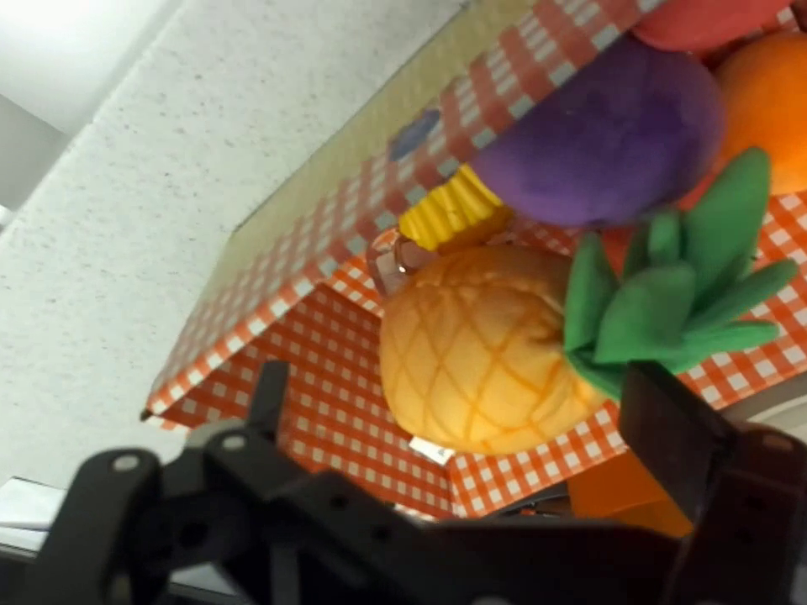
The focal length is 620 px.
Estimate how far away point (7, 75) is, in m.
0.392
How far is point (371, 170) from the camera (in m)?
0.183
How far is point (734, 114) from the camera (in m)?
0.210
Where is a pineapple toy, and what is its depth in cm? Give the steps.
Pixel: (483, 360)
Edge pixels: (383, 388), (750, 261)
Size in pixels = sqrt((750 - 383)**2 + (388 - 261)**2) = 388 px
Actual size ~ 13.3 cm
Depth = focal length * actual size / size in pixels = 620 * 13.3 / 388 = 21.3 cm
